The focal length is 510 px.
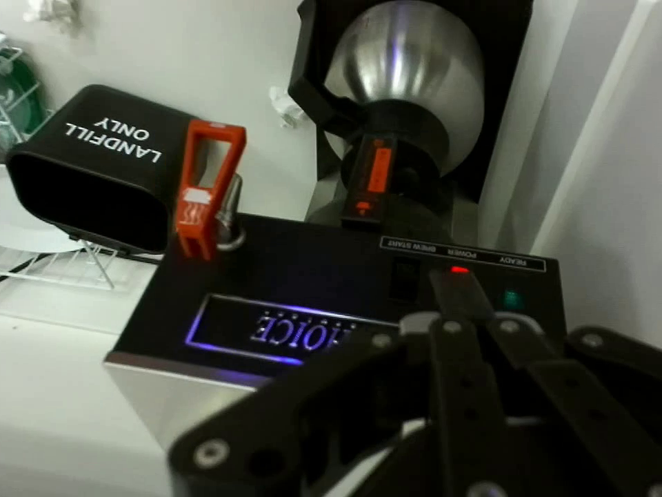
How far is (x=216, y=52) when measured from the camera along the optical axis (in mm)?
612

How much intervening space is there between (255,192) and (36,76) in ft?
1.063

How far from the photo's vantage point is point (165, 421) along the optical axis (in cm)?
28.1

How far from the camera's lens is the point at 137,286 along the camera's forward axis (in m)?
0.943

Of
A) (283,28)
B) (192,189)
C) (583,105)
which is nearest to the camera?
(192,189)

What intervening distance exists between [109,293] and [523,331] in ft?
3.035

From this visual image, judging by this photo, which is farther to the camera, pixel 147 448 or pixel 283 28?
pixel 147 448

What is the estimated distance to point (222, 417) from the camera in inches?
3.73

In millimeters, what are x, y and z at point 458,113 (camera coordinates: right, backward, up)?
(123, -482, 130)

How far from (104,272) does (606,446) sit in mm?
926

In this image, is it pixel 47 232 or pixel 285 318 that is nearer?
pixel 285 318

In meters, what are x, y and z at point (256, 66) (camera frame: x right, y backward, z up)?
(-0.088, -0.613, 0.218)

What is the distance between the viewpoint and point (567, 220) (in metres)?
0.480

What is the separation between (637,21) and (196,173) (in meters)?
0.326

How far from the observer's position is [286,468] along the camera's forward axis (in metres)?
0.087

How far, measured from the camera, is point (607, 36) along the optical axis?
1.306 feet

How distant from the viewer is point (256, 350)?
0.797 feet

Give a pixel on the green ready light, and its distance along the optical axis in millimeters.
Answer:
(512, 299), 265 millimeters
